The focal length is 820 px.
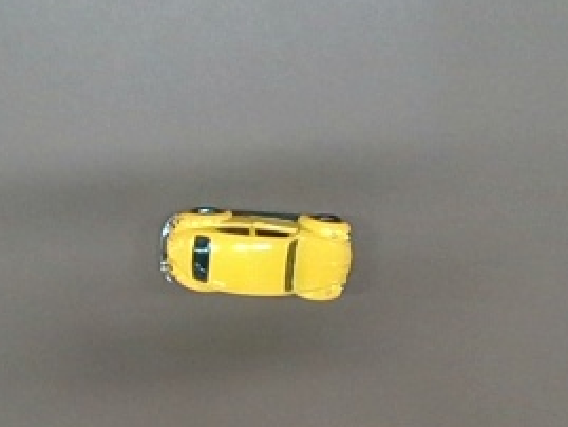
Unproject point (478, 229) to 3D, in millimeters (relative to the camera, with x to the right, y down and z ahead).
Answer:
(114, 10, 493)

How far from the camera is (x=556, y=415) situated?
523 millimetres

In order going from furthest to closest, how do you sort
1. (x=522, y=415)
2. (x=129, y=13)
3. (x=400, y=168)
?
(x=522, y=415)
(x=400, y=168)
(x=129, y=13)

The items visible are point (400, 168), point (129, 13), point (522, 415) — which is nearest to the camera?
point (129, 13)

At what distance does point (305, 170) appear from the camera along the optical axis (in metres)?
0.476

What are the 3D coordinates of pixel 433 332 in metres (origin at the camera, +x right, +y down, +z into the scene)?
(0.091, 0.073, 0.504)

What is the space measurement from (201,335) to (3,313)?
0.119 metres

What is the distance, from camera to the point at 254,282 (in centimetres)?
45.0

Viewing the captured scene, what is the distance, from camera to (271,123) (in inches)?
18.45

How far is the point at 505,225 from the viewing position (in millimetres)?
494

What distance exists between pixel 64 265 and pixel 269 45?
173mm

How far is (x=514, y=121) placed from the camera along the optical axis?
0.481m

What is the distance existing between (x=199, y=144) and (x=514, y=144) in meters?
0.182

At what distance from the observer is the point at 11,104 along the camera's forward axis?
45.2 centimetres

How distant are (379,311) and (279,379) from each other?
0.242 feet

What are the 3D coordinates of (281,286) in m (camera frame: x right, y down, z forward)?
(-0.002, 0.041, 0.452)

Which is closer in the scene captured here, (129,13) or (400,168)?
(129,13)

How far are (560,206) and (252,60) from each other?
20.1 cm

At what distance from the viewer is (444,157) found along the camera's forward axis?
1.582 ft

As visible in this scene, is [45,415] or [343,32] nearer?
[343,32]

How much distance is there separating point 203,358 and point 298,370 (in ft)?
0.194

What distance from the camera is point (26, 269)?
0.473 m

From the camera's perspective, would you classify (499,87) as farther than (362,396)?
No
